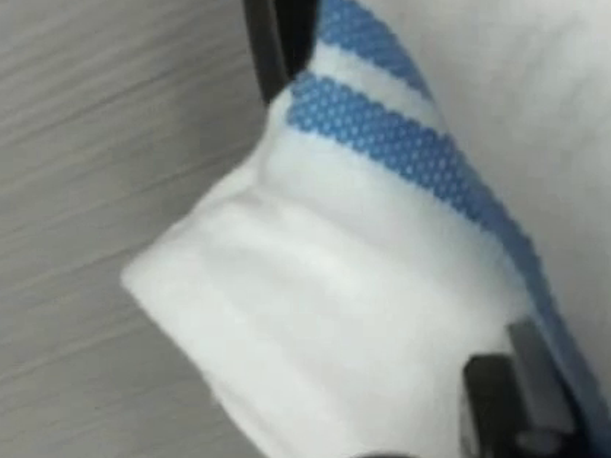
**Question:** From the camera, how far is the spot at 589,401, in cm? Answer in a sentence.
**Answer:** Seen from the camera, the spot at 589,401 lies at a depth of 13.7cm.

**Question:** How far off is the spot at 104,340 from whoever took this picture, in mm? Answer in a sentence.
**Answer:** The spot at 104,340 is at a depth of 313mm.

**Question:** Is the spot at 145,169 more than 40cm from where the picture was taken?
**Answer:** No

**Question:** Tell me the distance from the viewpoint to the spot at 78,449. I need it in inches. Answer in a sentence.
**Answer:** The spot at 78,449 lies at roughly 13.1in from the camera.

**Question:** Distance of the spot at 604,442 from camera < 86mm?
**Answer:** No

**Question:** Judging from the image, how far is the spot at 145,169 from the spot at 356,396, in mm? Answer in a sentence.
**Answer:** The actual distance between the spot at 145,169 and the spot at 356,396 is close to 126mm.

